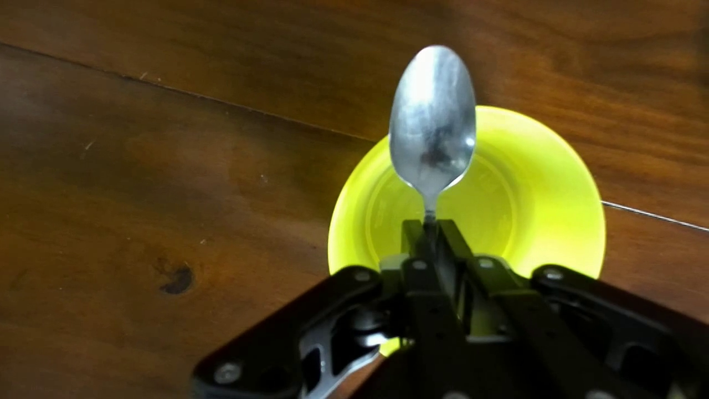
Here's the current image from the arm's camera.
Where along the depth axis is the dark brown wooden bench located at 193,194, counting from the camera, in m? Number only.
0.212
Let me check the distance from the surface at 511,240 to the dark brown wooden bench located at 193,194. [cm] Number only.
16.8
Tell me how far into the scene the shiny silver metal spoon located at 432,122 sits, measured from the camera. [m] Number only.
0.154
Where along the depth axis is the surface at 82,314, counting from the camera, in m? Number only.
0.222
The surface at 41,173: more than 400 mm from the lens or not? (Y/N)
N.
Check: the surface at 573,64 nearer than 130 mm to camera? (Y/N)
N.
